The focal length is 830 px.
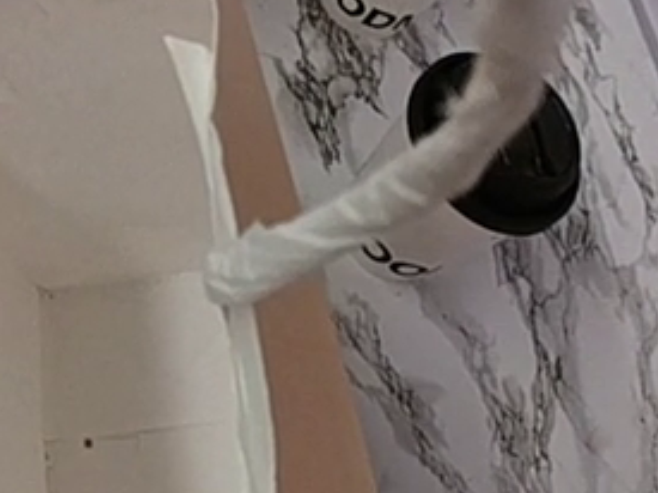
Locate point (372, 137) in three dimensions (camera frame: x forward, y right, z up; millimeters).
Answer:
(474, 25, 63)

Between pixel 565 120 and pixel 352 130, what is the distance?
14.1cm

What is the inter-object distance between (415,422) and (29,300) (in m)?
0.202

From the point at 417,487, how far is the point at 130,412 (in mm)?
153

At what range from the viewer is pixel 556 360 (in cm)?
47.4

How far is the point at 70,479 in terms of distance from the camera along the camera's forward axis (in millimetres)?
331

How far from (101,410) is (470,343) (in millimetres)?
207

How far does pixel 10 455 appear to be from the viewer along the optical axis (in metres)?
0.305

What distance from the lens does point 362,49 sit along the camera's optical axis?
497 millimetres

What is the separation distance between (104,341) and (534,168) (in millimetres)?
204

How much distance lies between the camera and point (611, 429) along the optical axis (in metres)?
0.473

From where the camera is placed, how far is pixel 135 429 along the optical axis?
34.3 cm

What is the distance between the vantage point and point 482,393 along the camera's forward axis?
1.452 ft

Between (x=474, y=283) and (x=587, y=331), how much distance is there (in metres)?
0.086

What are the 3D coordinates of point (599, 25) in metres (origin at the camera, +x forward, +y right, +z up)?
(0.617, 0.214, 0.177)

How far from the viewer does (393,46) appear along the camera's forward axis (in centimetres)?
51.0

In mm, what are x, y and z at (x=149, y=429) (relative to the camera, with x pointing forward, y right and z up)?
(344, -77, -78)

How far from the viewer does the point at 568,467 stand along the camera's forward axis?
17.72 inches
